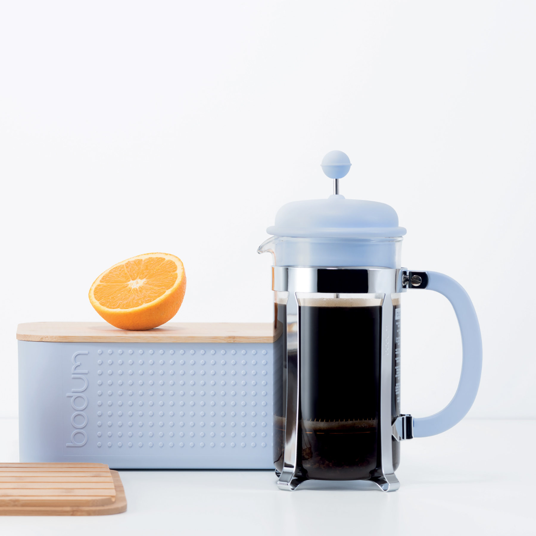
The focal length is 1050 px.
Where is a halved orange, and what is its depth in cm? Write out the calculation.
Position in the image: (140, 291)
Opposite edges: (95, 308), (185, 275)
Span in the image = √((185 − 95)² + (308 − 275)²) = 96 px
Actual span ≈ 7.8 cm
Depth = focal length × actual span / span in the image = 1050 × 7.8 / 96 = 85.3 cm
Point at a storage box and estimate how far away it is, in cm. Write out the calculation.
Position in the image: (147, 395)
Opposite edges: (18, 391), (272, 397)
Span in the image = √((272 − 18)² + (397 − 391)²) = 254 px
Actual span ≈ 19.8 cm
Depth = focal length × actual span / span in the image = 1050 × 19.8 / 254 = 81.9 cm
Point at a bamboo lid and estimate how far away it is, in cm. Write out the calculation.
Position in the image: (147, 335)
Opposite edges: (16, 333), (280, 333)
Span in the image = 280 − 16 = 264 px
Actual span ≈ 20.9 cm
Depth = focal length × actual span / span in the image = 1050 × 20.9 / 264 = 83.1 cm
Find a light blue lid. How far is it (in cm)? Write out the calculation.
Position in the image: (336, 219)
Opposite edges: (276, 219), (397, 219)
Span in the image = 397 − 276 = 121 px
Actual span ≈ 8.7 cm
Depth = focal length × actual span / span in the image = 1050 × 8.7 / 121 = 75.5 cm
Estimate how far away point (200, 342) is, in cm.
82.1
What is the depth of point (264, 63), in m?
1.14
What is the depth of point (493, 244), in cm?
112.3
